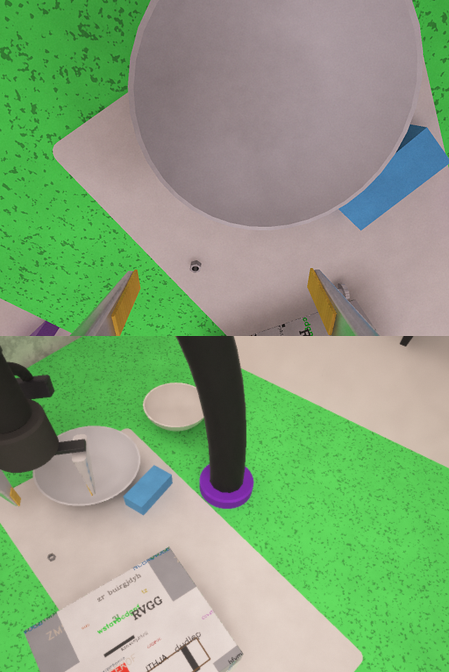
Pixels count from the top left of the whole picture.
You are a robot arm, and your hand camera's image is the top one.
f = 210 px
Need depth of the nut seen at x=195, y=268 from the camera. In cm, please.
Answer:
~19.9 cm
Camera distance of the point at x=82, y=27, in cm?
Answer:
~13.1 cm
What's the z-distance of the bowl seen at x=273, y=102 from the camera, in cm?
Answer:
~14.7 cm
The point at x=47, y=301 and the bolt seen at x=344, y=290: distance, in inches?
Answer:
~11.5 in
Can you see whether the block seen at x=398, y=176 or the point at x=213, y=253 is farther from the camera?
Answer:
The point at x=213, y=253
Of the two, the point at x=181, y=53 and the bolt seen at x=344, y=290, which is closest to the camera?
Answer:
The point at x=181, y=53
